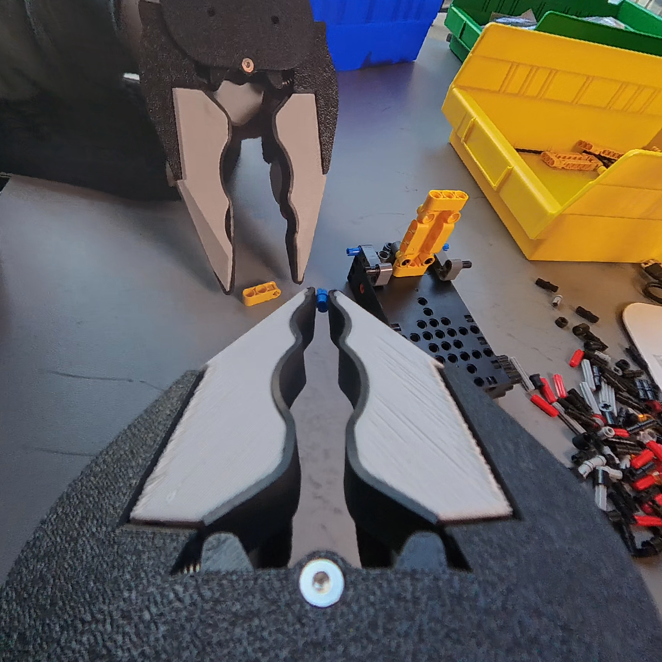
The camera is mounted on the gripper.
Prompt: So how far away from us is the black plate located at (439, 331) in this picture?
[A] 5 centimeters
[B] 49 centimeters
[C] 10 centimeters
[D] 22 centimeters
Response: [D] 22 centimeters

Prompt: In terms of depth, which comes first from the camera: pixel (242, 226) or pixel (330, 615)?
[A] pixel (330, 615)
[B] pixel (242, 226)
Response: [A] pixel (330, 615)

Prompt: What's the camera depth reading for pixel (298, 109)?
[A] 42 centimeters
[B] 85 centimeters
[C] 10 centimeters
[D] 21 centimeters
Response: [D] 21 centimeters

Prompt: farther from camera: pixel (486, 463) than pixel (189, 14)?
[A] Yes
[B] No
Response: [B] No

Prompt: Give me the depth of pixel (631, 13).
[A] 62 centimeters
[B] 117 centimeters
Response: [A] 62 centimeters

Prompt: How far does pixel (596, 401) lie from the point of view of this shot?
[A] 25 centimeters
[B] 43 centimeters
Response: [A] 25 centimeters

